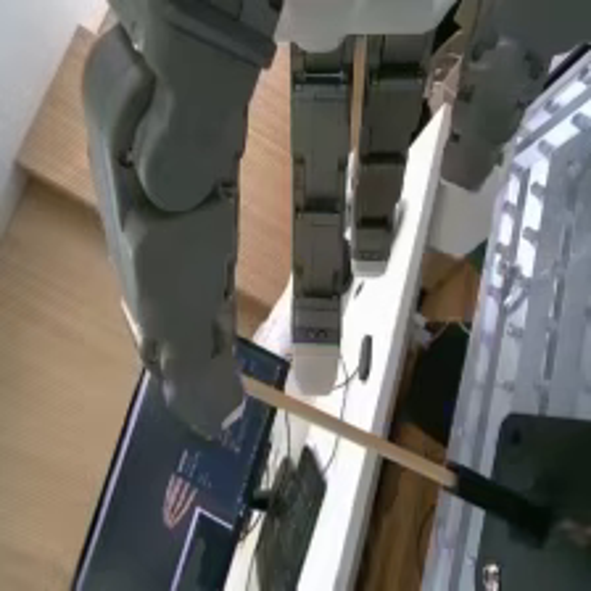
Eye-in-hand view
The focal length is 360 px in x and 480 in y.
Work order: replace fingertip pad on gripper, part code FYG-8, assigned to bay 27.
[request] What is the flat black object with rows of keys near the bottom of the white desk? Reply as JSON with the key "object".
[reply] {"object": "keyboard"}
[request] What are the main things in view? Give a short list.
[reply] Grey robot fingers, a monitor, a keyboard, a white desk, a thin stick, a metal frame, a wooden floor
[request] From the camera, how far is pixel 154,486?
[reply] about 0.83 m
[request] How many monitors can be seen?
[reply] One
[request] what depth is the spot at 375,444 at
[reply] about 0.15 m
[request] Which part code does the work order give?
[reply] The work order gives part code FYG-8.
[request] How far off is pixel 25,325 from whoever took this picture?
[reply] about 2.37 m
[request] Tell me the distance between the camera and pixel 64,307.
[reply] about 2.43 m
